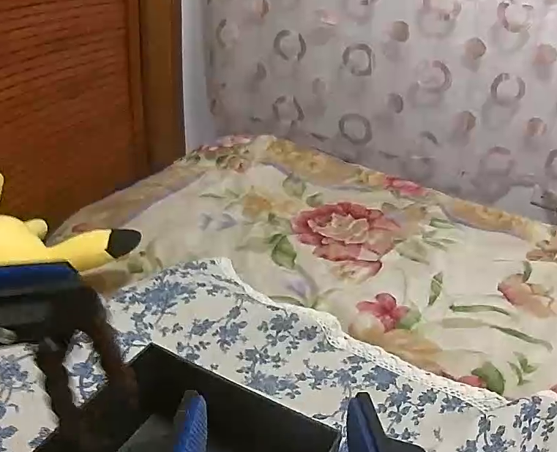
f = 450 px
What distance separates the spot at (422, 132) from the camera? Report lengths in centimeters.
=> About 190.1 centimeters from the camera.
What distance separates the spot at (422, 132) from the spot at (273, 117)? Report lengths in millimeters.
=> 716 millimeters
